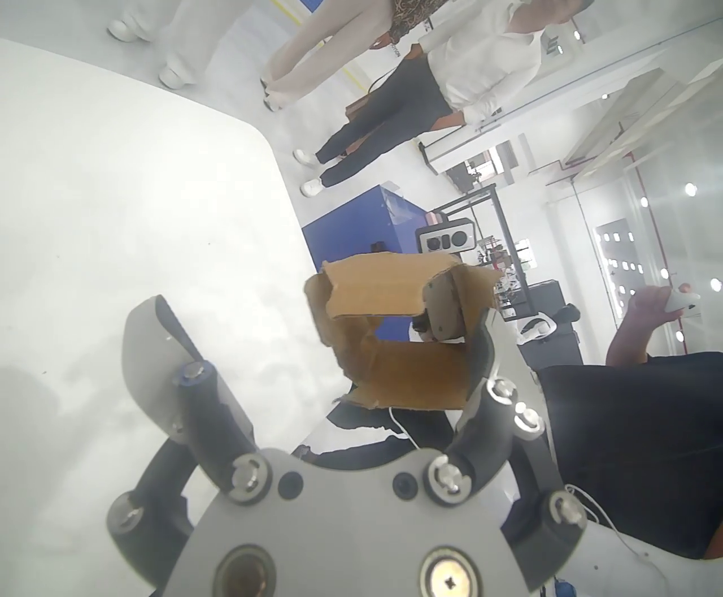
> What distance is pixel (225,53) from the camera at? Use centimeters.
It's roughly 164.6 centimeters from the lens.
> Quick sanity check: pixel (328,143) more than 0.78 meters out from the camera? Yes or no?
yes
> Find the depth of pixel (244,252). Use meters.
Pixel (244,252) sits about 0.450 meters away.
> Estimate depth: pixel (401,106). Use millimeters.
About 1538 millimeters.
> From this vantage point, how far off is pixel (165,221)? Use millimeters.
Depth: 351 millimeters.
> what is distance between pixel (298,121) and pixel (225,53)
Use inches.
approx 25.9 inches
